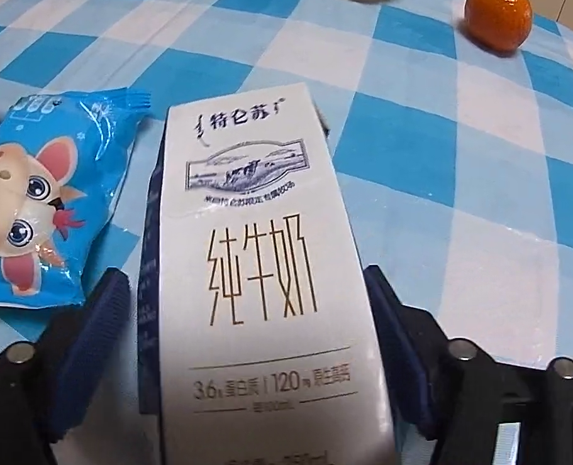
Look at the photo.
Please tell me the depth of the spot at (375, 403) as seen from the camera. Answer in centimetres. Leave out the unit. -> 8.1
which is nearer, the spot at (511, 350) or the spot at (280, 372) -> spot at (280, 372)
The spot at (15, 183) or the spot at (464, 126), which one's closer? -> spot at (15, 183)
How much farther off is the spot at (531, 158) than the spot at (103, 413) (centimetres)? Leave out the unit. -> 6.4
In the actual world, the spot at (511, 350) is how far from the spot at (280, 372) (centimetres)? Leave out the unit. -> 9.2
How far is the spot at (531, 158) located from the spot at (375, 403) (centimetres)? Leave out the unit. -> 15.7
